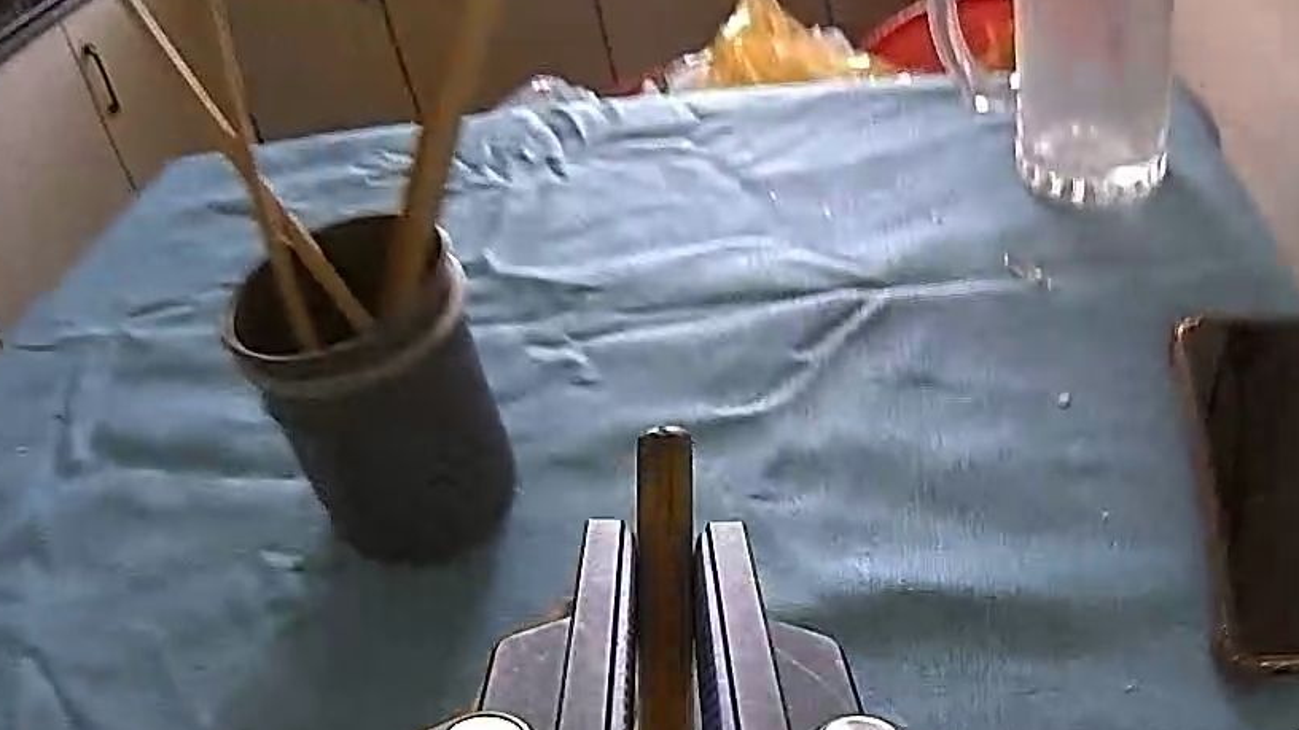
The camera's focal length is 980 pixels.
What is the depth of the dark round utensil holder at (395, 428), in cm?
33.0
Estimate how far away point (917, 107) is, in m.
0.543
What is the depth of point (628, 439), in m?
0.371
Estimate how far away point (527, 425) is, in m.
0.387
